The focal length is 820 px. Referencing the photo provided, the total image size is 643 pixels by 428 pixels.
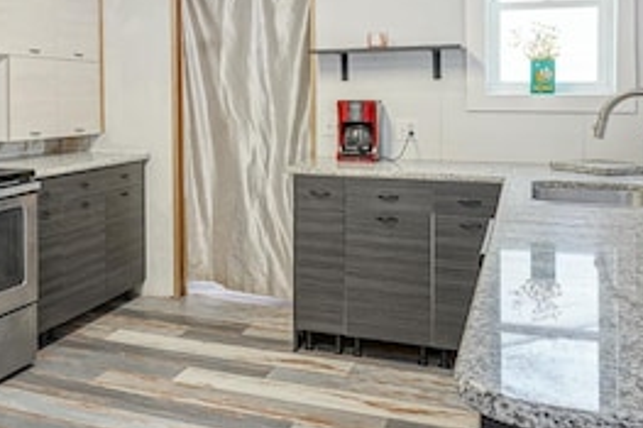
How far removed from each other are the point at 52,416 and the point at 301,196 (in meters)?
1.59

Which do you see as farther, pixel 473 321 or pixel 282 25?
pixel 282 25

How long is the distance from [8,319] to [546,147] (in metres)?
2.74

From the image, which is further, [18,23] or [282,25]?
[282,25]

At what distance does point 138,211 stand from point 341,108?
4.57ft

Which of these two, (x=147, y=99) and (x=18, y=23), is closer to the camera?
(x=18, y=23)

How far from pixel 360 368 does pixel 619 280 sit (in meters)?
2.30

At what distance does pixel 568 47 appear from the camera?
4.43 m

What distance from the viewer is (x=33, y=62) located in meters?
4.14

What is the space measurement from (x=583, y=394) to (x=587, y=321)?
1.19 feet

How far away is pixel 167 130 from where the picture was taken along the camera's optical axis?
16.2 ft

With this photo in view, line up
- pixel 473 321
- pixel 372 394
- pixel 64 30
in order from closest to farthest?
1. pixel 473 321
2. pixel 372 394
3. pixel 64 30

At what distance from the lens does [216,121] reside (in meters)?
4.97

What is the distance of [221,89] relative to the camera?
494 cm

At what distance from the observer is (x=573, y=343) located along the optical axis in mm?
1313

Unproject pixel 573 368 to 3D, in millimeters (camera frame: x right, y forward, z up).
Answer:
(315, 1204, -193)

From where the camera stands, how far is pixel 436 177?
12.8ft

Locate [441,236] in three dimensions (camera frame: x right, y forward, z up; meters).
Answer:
(0.51, 3.96, -0.08)

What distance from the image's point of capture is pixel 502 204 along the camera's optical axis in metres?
2.87

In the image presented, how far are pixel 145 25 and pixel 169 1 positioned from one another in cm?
22

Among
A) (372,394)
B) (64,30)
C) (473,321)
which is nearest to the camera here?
(473,321)

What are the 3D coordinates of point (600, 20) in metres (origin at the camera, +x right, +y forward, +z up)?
(1.34, 4.38, 0.98)

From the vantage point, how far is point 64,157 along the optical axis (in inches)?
180
